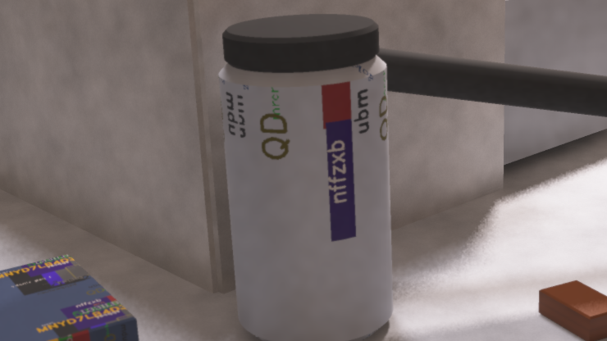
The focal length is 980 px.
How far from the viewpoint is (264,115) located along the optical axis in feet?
1.372

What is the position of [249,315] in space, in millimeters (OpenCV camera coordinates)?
(-25, 68, 458)

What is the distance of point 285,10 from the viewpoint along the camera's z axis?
511 mm

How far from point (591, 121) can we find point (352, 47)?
1.256ft

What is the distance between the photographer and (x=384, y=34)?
0.561m

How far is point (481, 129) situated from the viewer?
63.4cm

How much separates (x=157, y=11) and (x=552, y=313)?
0.247 metres

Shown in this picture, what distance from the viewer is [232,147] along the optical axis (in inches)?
17.22

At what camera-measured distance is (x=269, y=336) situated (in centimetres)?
45.2

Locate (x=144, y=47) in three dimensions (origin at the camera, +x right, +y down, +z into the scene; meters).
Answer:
(-0.084, -0.065, 0.517)

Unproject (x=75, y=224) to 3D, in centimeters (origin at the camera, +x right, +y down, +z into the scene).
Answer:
(-14.9, 3.5, 63.6)

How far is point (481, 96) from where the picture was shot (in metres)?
0.515

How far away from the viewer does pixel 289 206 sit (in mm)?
427

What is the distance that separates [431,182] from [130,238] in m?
0.189

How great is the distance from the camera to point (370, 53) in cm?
42.6

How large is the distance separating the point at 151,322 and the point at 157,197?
8.1 cm

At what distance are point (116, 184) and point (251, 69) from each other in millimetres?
188
